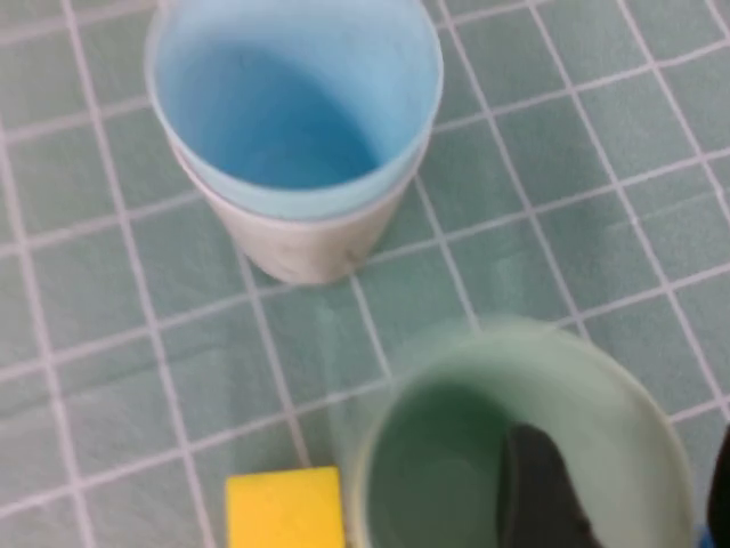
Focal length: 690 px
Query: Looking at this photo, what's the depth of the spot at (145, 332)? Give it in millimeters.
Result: roughly 267 mm
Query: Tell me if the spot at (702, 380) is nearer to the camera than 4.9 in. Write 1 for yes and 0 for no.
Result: 0
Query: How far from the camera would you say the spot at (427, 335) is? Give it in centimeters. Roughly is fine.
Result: roughly 27 cm
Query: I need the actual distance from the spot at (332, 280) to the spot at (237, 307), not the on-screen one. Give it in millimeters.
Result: roughly 39 mm
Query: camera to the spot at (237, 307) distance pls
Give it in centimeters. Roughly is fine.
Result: roughly 27 cm
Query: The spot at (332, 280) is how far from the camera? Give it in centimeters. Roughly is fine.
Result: roughly 27 cm
